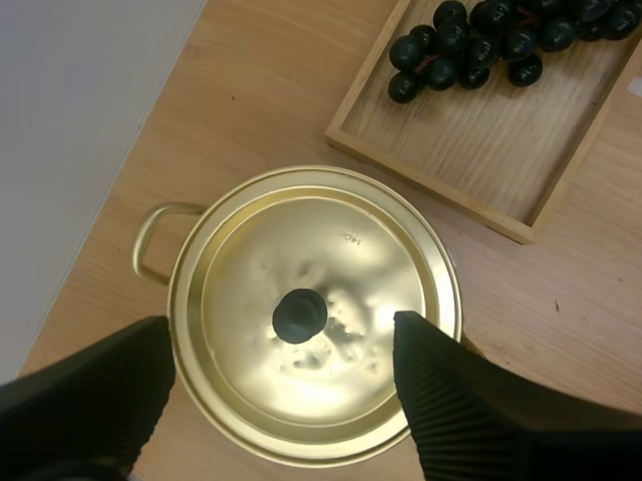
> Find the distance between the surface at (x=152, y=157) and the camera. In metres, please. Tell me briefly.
Estimated at 0.318 meters.
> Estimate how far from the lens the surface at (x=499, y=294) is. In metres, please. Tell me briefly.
Depth: 0.278 meters.
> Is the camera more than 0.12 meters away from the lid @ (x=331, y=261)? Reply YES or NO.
YES.
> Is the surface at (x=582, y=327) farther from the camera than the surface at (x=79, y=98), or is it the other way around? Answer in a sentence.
The surface at (x=79, y=98) is farther.
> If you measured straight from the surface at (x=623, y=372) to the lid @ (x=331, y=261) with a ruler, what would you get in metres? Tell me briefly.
Around 0.219 meters.
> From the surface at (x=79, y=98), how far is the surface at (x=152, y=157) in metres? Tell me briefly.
Around 0.087 meters, point to point.
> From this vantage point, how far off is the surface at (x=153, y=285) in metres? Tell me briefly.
Depth: 0.316 meters.
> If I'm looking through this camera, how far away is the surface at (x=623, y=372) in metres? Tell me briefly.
About 0.264 meters from the camera.
